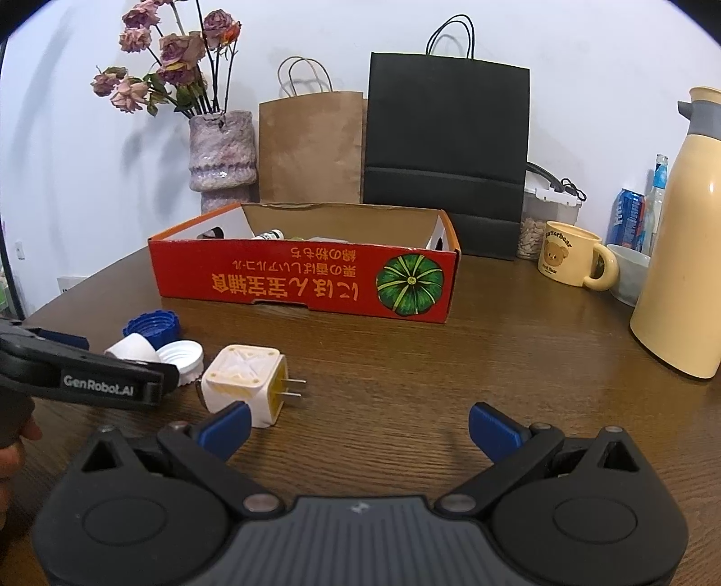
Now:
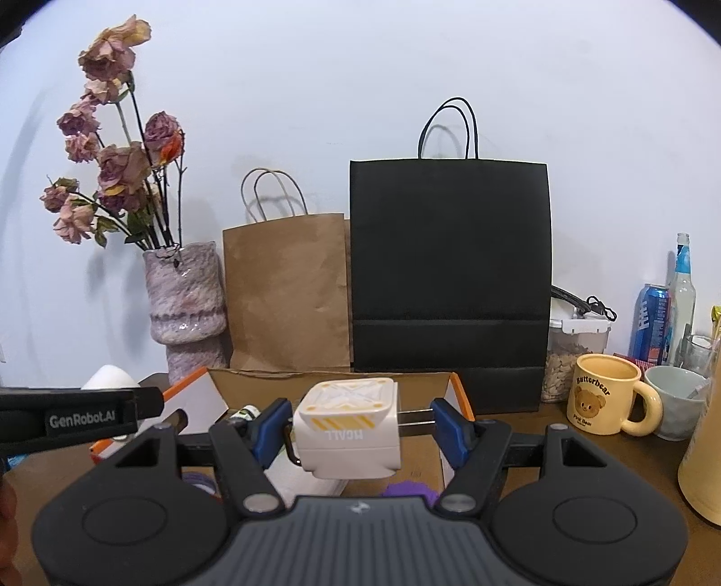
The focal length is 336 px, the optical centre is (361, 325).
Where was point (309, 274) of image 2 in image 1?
[331, 136]
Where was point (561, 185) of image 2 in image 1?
[549, 93]
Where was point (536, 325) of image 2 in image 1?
[513, 188]
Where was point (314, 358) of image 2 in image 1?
[330, 201]
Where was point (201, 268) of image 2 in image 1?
[240, 129]
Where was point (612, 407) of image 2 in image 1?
[575, 260]
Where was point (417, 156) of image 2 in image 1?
[425, 53]
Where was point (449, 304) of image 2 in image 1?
[443, 161]
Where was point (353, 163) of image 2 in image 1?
[373, 54]
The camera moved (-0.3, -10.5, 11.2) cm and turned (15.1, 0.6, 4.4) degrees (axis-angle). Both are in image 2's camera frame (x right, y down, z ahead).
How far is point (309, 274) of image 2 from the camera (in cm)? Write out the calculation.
Match in image 1: (331, 136)
Lens distortion: too large to triangulate
Depth by eye ≈ 46.1 cm
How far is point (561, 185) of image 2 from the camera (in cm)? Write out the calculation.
Match in image 1: (549, 93)
Lens distortion: too large to triangulate
Depth by eye ≈ 43.6 cm
